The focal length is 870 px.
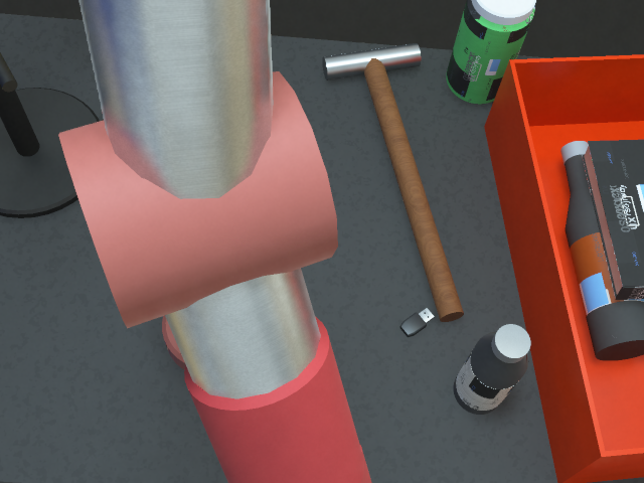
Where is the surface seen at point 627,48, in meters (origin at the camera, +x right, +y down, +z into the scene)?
(0.519, -0.327, 1.456)

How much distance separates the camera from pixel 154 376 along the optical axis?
0.831 m

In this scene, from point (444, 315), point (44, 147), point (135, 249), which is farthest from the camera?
point (44, 147)

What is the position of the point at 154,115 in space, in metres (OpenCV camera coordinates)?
(-0.046, -0.035, 0.240)

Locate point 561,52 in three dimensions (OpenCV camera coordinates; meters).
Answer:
(0.412, -0.324, 1.476)

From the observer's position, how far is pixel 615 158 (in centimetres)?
86.5

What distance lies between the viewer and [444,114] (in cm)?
98.2

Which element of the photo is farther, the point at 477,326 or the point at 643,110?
the point at 643,110

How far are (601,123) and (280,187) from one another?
799 millimetres

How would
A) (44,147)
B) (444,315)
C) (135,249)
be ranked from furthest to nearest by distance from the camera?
1. (44,147)
2. (444,315)
3. (135,249)

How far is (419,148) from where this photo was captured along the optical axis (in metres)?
0.959

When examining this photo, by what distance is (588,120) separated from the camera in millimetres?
976

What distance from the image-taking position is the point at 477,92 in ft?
3.161

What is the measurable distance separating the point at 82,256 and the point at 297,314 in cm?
62.1

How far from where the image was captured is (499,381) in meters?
0.739

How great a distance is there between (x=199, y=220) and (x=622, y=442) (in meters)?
0.674

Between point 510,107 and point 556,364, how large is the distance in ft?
0.872

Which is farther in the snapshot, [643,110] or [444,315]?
[643,110]

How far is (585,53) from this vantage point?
147.4 centimetres

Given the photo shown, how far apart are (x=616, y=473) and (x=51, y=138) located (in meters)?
0.654

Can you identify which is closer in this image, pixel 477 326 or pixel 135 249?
pixel 135 249

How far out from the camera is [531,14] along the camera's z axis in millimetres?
880

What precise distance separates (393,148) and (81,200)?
69.8 centimetres
